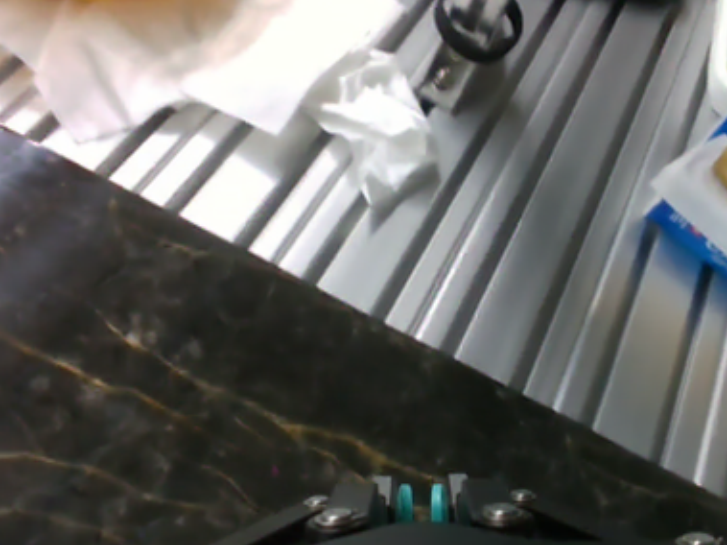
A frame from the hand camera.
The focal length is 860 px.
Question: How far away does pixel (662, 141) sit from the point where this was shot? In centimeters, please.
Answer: roughly 56.4 centimeters

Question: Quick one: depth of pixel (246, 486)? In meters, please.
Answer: roughly 0.383 meters

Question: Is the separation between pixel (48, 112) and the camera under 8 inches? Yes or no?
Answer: no

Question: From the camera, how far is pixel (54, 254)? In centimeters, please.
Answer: roughly 42.6 centimeters

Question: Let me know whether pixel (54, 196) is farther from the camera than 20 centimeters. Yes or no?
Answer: yes

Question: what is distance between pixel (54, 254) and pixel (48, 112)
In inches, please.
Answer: roughly 3.5 inches

